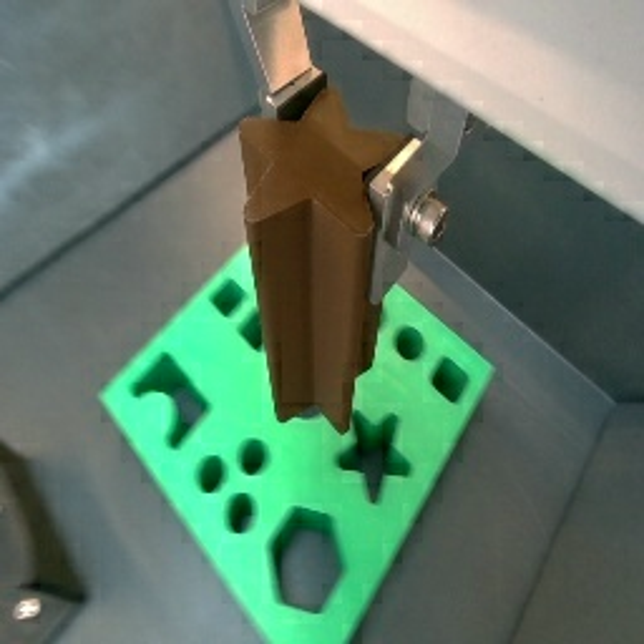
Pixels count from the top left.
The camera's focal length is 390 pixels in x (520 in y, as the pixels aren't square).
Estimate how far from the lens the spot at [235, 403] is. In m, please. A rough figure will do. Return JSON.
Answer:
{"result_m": 0.31}
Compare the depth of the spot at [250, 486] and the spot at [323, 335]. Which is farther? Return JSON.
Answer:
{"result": "spot at [250, 486]"}
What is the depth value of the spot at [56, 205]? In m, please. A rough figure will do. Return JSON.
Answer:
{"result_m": 0.44}
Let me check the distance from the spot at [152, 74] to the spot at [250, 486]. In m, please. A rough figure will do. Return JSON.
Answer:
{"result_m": 0.41}
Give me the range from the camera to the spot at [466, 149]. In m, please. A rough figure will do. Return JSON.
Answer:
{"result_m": 0.37}
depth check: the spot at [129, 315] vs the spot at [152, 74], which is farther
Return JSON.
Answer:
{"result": "spot at [152, 74]"}
